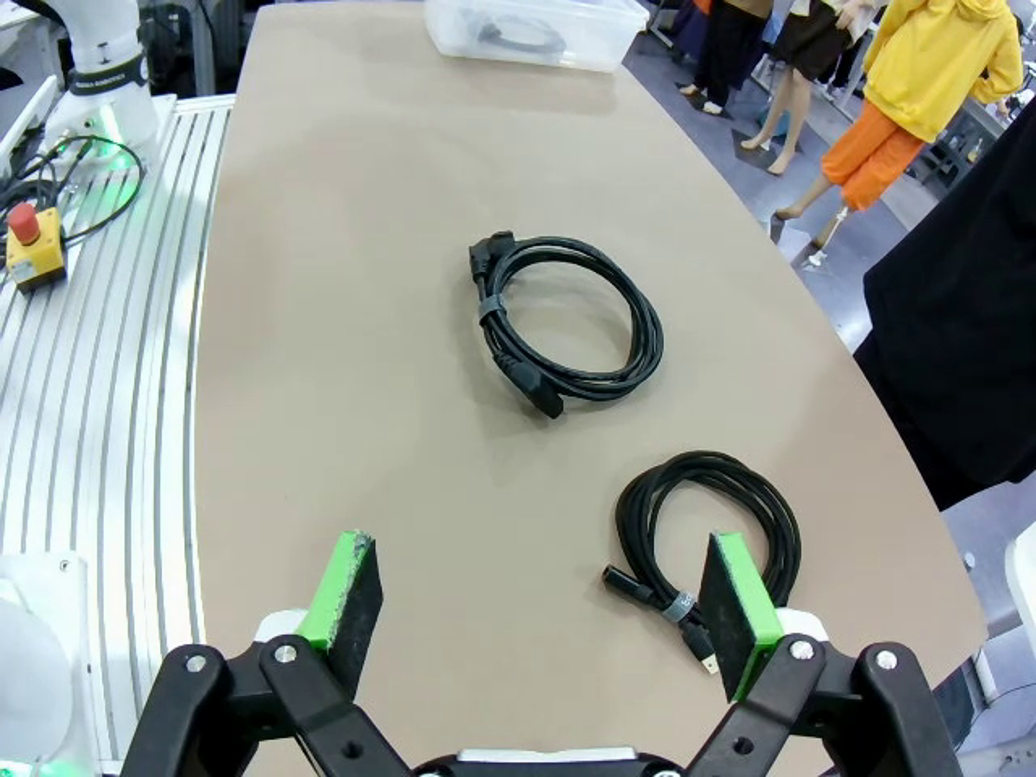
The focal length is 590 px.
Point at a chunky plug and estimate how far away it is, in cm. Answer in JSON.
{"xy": [531, 386], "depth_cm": 38.8}
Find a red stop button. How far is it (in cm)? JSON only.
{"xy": [36, 243], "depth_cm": 50.9}
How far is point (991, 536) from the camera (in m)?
1.635
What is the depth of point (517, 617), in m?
0.329
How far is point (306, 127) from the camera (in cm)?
57.2
